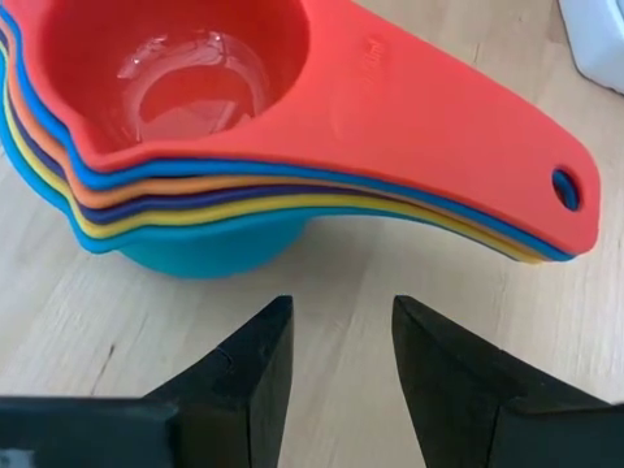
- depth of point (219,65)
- 0.104 metres
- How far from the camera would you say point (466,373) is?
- 0.067 metres
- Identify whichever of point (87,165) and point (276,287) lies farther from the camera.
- point (276,287)
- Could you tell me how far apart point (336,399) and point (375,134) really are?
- 0.083 metres
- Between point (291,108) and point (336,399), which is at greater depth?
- point (336,399)
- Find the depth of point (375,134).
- 0.084 metres
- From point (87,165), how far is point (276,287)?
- 0.079 metres
